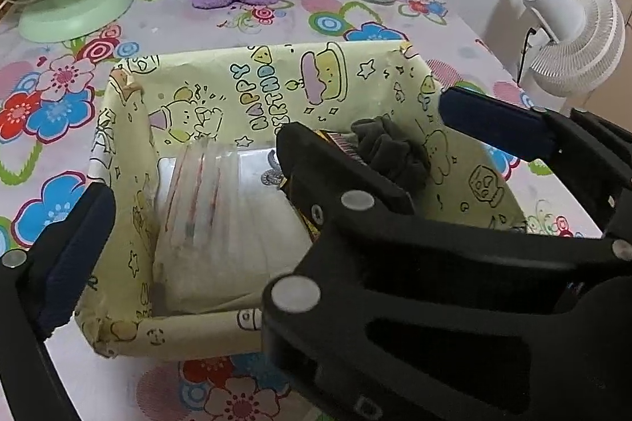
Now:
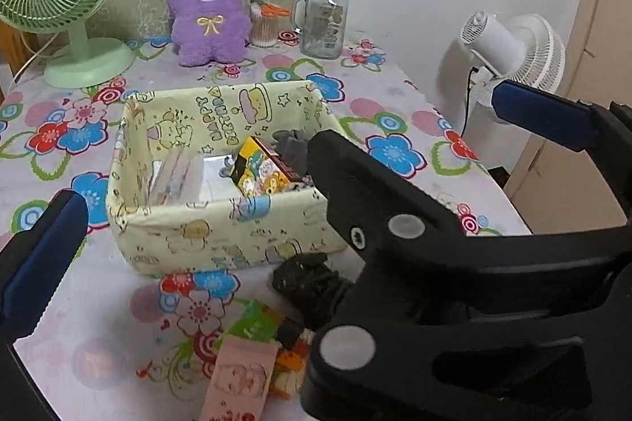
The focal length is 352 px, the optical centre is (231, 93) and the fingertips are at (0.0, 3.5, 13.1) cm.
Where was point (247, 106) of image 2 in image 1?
[312, 79]
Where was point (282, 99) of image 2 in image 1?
[364, 68]
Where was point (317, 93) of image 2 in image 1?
[420, 63]
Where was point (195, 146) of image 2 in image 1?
[225, 138]
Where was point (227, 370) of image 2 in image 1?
out of view
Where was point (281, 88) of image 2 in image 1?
[364, 51]
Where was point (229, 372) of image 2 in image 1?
out of view
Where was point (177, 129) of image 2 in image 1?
[197, 114]
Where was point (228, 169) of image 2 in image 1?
[277, 174]
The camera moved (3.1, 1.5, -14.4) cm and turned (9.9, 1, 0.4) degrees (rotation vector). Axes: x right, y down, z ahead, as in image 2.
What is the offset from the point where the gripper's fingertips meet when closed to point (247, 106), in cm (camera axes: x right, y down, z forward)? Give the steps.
Match in image 1: (312, 79)
Lens distortion: small
With the camera's turn undone = (312, 79) rotated by (-9.9, -1, -0.4) degrees = (306, 139)
Disparity in x = 306 - 247 = 59 px
Pixels from centre = 306 - 231 = 75 px
Depth = (focal length * move right - pixels from centre * move ahead) / disparity = (352 * 3.1 - 75 * (-14.4)) / 59 = (1091.2 - (-1080)) / 59 = 2171.2 / 59 = 36.8 cm
Right of the camera = (x - centre x) * depth / focal length = (247 - 231) * 36.8 / 352 = 1.7 cm
Down from the camera = (y - centre y) * depth / focal length = (106 - 93) * 36.8 / 352 = 1.4 cm
From the fingertips = (right, down, depth) - fingertips = (1.7, 1.4, 36.8) - (0.0, 3.5, 13.1) = (1.7, -2.1, 23.7) cm
Is that point where the fingertips would close? no
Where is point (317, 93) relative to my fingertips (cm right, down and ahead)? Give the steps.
Match in image 1: (420, 63)
Lens distortion: too large to triangulate
Estimated depth ~ 34.7 cm
Right of the camera = (x - centre x) * depth / focal length = (317 - 231) * 34.7 / 352 = 8.5 cm
Down from the camera = (y - centre y) * depth / focal length = (93 - 93) * 34.7 / 352 = 0.0 cm
From the fingertips = (right, down, depth) - fingertips = (8.5, 0.0, 34.7) - (0.0, 3.5, 13.1) = (8.5, -3.5, 21.6) cm
Is that point where the fingertips would close? no
